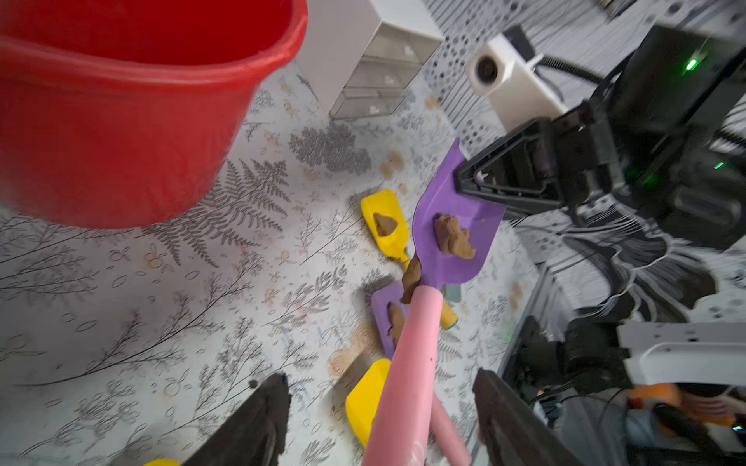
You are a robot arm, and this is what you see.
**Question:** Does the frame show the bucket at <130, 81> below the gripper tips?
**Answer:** No.

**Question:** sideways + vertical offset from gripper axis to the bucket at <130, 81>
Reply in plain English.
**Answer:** It needs 8.5 cm left and 9.1 cm up.

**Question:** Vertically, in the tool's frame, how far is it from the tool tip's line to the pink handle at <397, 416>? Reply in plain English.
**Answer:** 1.8 cm down in the wrist view.

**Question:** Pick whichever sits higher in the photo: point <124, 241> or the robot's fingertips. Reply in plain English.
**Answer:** Point <124, 241> is higher in the photo.

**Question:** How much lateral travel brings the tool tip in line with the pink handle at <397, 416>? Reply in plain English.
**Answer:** Approximately 0.8 cm right.

